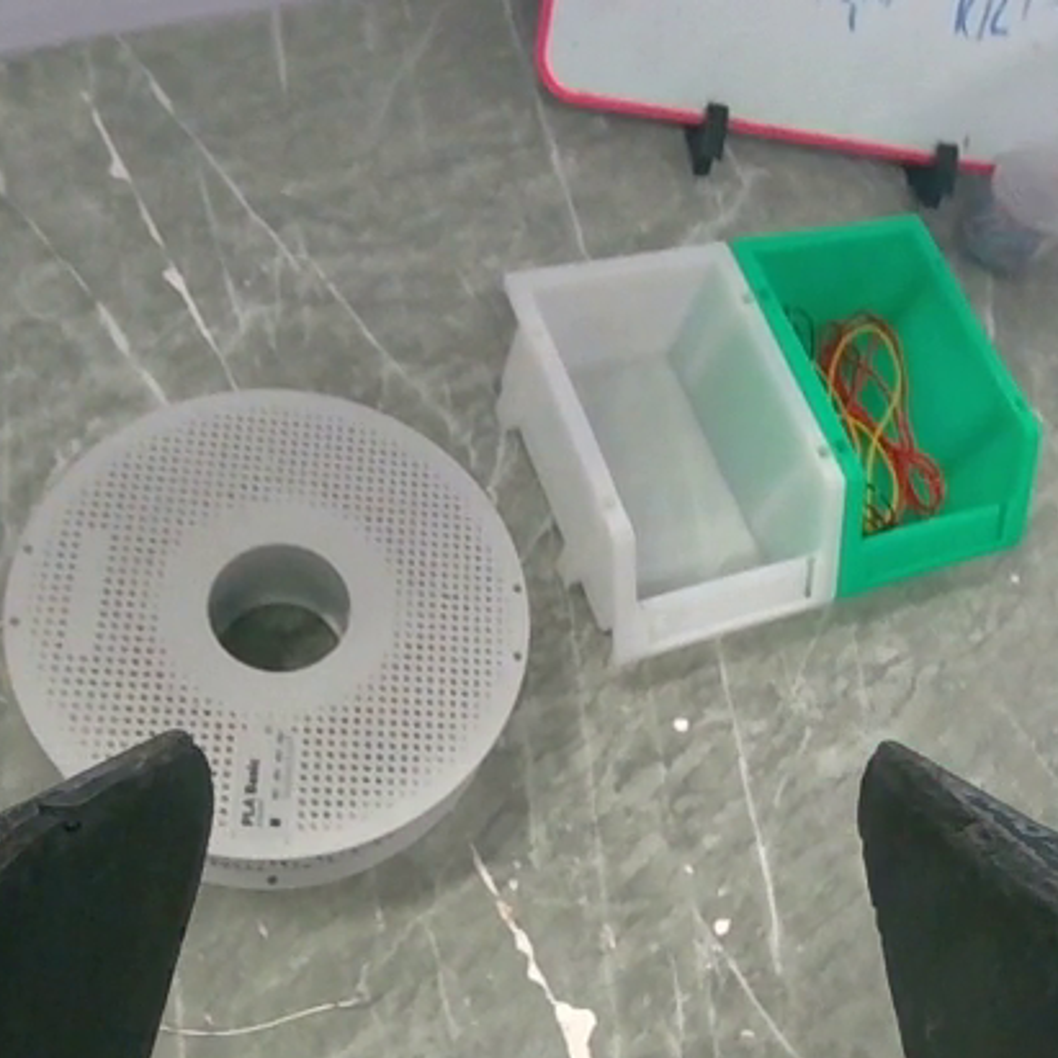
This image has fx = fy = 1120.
Q1. Would a ruler show the translucent white plastic bin at pixel 649,400 as wider than 80 millimeters?
[1] No
[2] Yes
A1. 2

Q2. how big is the translucent white plastic bin at pixel 649,400 lengthwise
[1] 103 millimeters
[2] 185 millimeters
[3] 333 millimeters
[4] 57 millimeters
A2. 2

Q3. How far is the green plastic bin at pixel 863,269 from where the picture was taken?
[1] 1877 millimeters
[2] 596 millimeters
[3] 336 millimeters
[4] 1058 millimeters
A3. 2

Q4. Which has the larger depth value, the white perforated spool at pixel 348,740 or the translucent white plastic bin at pixel 649,400?
[1] the translucent white plastic bin
[2] the white perforated spool
A4. 1

